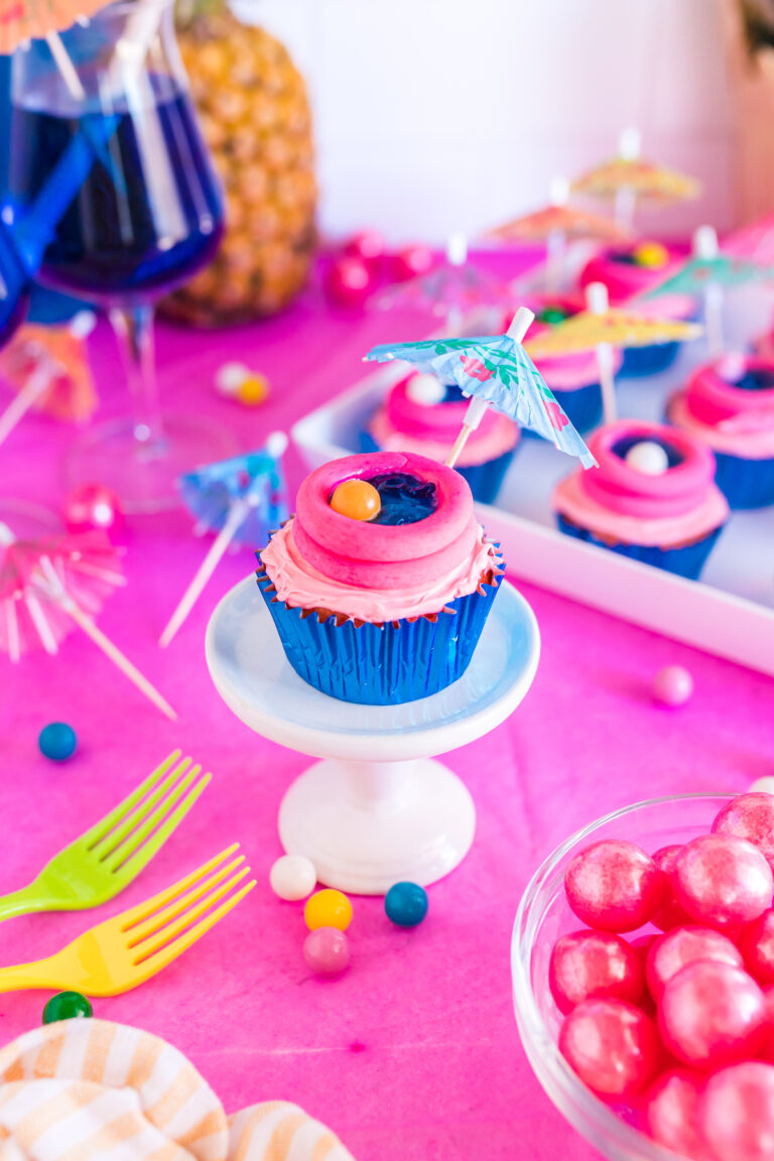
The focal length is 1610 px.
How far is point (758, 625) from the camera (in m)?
0.57
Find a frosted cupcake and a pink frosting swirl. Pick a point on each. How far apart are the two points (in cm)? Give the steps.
Frosted cupcake: at (380, 577), depth ≈ 44.4 cm
Pink frosting swirl: at (381, 540), depth ≈ 43.8 cm
Difference in the image plane ≈ 1.0 cm
Depth difference = 44.4 - 43.8 = 0.6 cm
Total distance = √(difference in the image plane² + depth difference²) = √(1.0² + 0.6²) = 1.2 cm
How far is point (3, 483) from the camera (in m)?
0.70
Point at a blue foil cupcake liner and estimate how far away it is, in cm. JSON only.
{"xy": [382, 648], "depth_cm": 44.7}
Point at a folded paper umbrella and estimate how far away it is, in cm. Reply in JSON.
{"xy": [493, 383], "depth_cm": 43.8}
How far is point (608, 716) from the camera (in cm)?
56.9
